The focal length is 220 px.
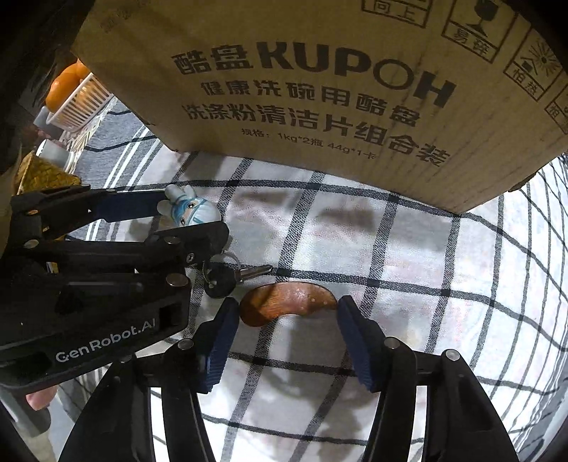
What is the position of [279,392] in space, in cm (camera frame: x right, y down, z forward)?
(-0.5, 9.4, 11.7)

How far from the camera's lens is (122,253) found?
0.060 metres

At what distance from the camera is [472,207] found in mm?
98

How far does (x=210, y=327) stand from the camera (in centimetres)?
8.8

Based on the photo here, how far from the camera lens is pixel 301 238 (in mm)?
132

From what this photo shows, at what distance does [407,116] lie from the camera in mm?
62

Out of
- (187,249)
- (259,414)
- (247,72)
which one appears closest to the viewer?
(247,72)

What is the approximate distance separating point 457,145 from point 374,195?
0.071 meters

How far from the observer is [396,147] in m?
0.083

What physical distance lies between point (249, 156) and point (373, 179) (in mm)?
83

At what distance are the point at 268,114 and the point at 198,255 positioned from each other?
7.4 cm

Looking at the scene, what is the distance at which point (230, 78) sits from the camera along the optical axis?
6.7cm

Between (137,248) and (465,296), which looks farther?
(465,296)

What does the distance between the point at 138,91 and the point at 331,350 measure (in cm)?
18.6

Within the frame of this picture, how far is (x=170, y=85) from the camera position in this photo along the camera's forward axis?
0.238 ft

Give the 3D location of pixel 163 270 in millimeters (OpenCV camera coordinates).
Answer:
(-47, 10, 73)

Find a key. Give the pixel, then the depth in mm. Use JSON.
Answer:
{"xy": [231, 275], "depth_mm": 129}

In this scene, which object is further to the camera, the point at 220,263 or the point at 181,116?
the point at 220,263

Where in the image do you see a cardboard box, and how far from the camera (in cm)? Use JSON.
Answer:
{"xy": [320, 89], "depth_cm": 6.4}
